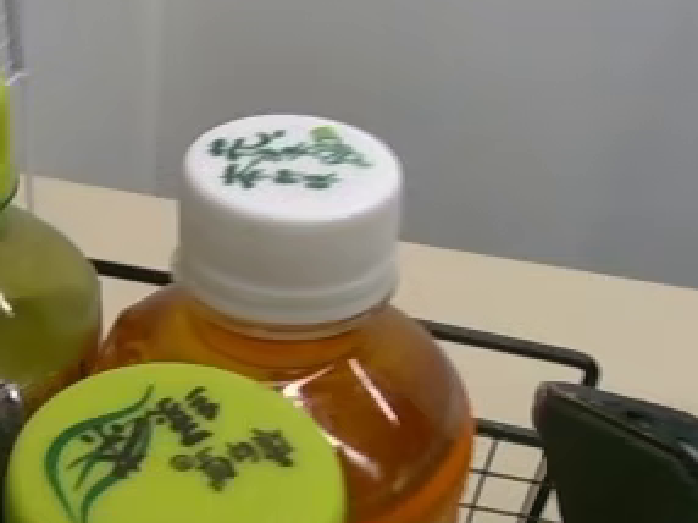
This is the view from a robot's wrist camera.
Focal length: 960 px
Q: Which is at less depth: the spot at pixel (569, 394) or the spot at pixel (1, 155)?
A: The spot at pixel (569, 394)
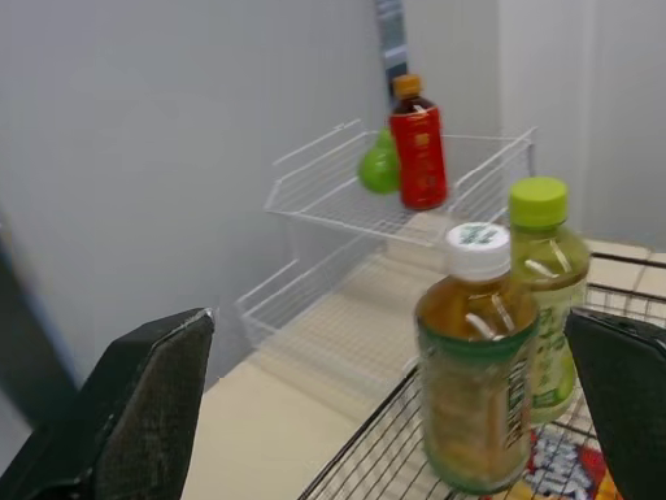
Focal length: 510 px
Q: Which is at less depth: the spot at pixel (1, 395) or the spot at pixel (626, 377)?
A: The spot at pixel (626, 377)
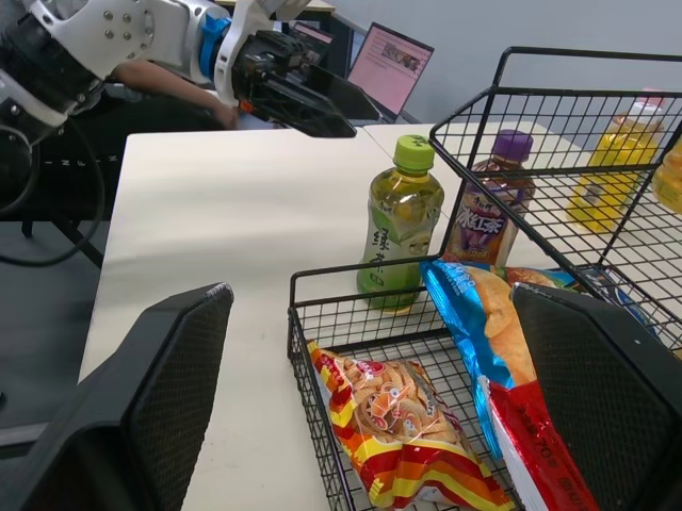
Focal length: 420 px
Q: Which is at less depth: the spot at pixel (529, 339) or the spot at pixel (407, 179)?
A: The spot at pixel (529, 339)
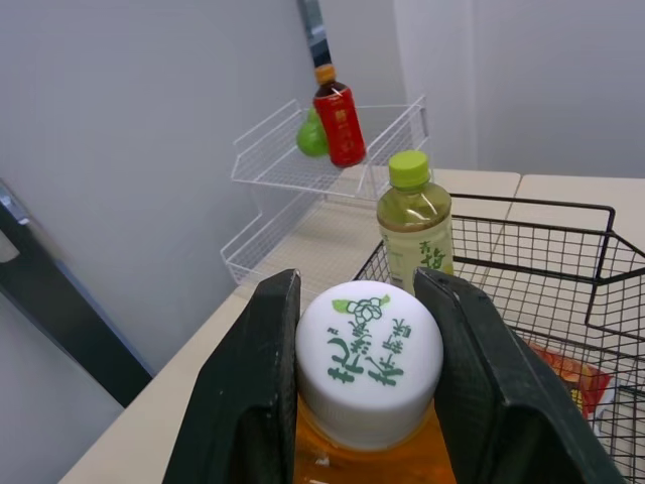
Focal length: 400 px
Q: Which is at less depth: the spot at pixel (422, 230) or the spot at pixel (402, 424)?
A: The spot at pixel (402, 424)
